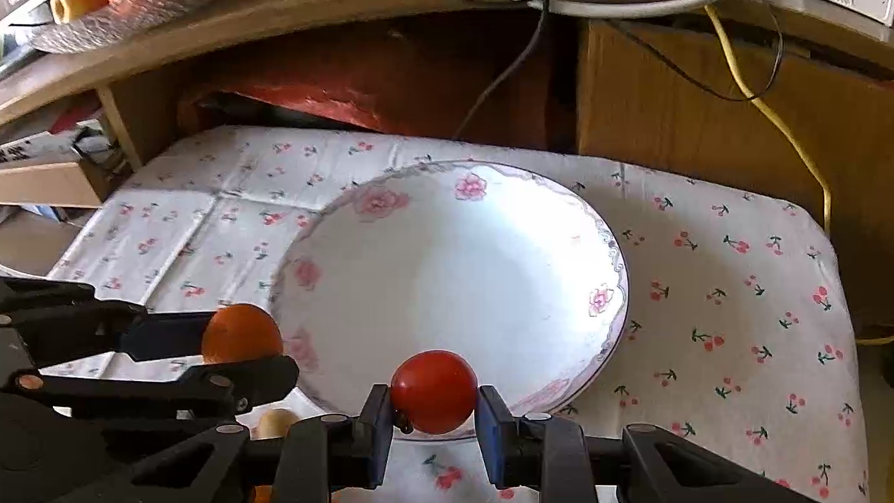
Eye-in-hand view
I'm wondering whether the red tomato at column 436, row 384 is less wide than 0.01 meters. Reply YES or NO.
NO
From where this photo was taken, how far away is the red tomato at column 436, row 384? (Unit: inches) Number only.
5.7
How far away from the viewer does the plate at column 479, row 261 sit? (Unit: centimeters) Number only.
27.3
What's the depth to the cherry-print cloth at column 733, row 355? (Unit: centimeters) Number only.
21.3
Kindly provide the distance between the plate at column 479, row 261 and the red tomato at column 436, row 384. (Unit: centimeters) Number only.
13.8
